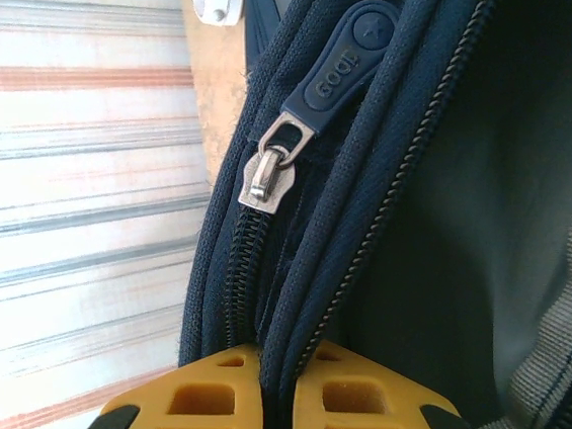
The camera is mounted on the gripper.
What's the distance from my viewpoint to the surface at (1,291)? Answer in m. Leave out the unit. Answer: 0.577
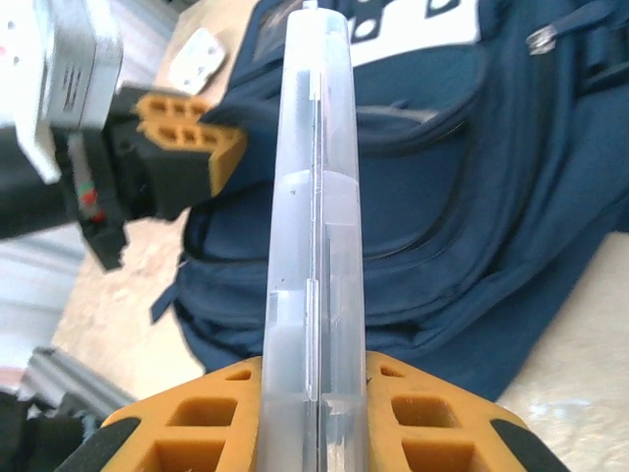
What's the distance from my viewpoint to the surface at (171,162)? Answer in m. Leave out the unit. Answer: 0.200
